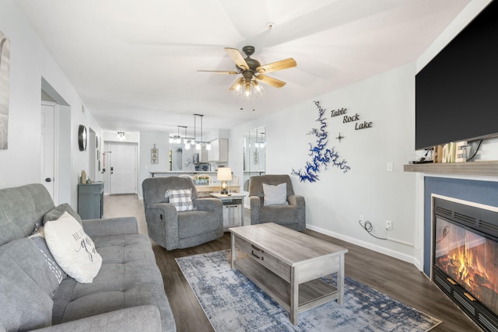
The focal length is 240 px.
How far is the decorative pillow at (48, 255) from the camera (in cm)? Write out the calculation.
Endpoints: (34, 230), (65, 278)
Actual span: about 31.0 cm
Span in the image = sqrt((65 - 34)^2 + (278 - 230)^2) = 57 px
Distance from the camera = focal length * actual span / span in the image = 240 * 31.0 / 57 = 130.5 cm
